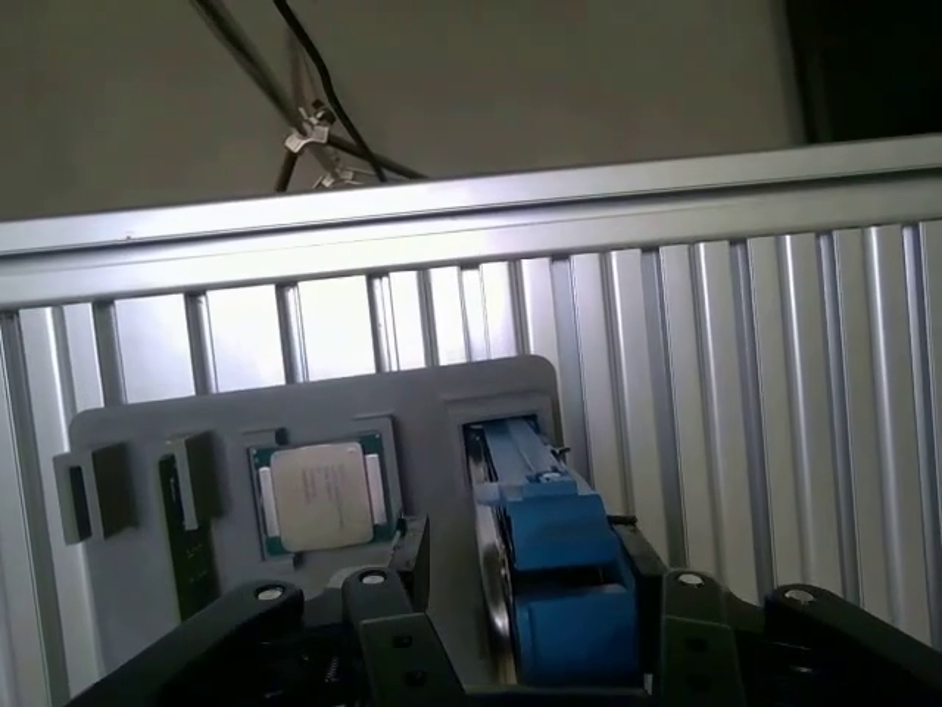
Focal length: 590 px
how wide would u say the chip is
about 4.2 cm

What's the camera depth reading for the tray?
about 24.7 cm

Please report the distance between the lens and the chip.
about 23.4 cm

I need the actual distance from the chip at (323, 494) to the disk at (552, 536), not the on-screen one.
about 13.8 cm

